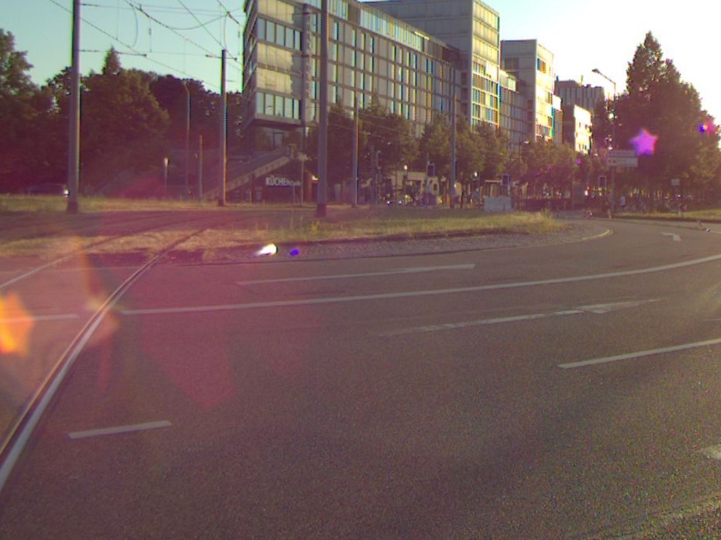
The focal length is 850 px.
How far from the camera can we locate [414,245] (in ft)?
56.6

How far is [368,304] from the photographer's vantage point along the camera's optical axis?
10010 millimetres

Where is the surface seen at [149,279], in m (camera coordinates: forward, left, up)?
(11.76, 2.71, -0.09)

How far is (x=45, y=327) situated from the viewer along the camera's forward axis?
8.47m

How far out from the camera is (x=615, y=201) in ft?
218

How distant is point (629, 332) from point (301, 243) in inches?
389

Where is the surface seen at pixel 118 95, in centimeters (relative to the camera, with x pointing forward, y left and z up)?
(7232, 1964, 1392)

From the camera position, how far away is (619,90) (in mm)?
67674

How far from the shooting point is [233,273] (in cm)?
1254

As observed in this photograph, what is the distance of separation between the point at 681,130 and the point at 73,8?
49.2 metres

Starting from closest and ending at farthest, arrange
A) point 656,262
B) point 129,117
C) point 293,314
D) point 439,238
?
point 293,314
point 656,262
point 439,238
point 129,117

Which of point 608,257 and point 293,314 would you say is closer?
point 293,314

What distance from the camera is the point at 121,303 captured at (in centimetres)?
977

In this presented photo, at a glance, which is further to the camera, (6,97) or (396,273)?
(6,97)

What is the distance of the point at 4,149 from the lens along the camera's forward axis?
230ft

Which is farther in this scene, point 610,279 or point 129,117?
point 129,117

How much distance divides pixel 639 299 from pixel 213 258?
7042 millimetres

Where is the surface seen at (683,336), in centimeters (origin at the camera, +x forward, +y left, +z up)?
(814, -321, -65)

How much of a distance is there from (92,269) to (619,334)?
25.8 ft

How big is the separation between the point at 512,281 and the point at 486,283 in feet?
1.68

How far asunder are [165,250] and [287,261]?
7.76 feet

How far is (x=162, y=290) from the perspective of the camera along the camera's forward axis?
10969 mm

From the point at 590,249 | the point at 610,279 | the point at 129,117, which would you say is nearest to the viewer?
the point at 610,279
